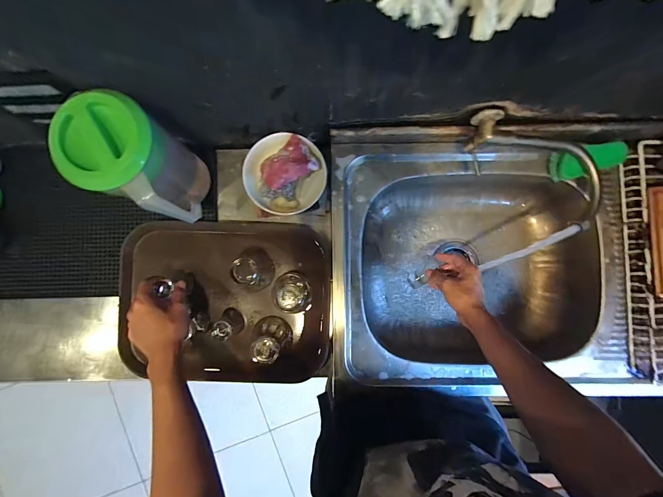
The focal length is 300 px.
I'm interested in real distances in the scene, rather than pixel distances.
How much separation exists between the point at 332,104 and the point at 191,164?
287 millimetres

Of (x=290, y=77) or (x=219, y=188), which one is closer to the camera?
(x=290, y=77)

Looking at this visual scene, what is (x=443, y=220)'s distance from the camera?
724 mm

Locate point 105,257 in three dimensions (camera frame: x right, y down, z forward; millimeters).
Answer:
(-661, 27, 887)

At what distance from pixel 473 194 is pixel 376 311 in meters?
0.356

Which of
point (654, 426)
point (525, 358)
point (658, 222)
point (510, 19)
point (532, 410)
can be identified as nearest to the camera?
point (510, 19)

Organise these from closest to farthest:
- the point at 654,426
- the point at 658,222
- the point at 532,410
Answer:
1. the point at 532,410
2. the point at 658,222
3. the point at 654,426

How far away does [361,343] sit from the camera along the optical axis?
59.3 centimetres

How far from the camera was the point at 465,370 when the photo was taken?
23.04 inches

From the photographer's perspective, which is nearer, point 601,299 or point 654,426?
point 601,299

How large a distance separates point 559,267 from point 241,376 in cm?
70.7

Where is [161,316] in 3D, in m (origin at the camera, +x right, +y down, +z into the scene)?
(-0.260, 0.105, 0.465)

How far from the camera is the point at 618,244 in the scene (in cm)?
58.7

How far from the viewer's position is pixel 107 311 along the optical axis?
0.671 m

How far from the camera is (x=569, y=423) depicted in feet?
1.095

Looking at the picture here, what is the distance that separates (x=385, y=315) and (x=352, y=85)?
492mm

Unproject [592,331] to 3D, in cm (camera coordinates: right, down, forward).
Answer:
(51.3, 16.3, 59.6)

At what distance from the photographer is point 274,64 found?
364 millimetres

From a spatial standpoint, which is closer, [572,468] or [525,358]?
[572,468]

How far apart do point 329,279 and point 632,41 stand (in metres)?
0.523

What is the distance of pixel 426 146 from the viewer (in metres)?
0.579

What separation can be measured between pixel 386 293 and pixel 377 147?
1.081 feet

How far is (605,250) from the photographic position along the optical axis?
585 mm
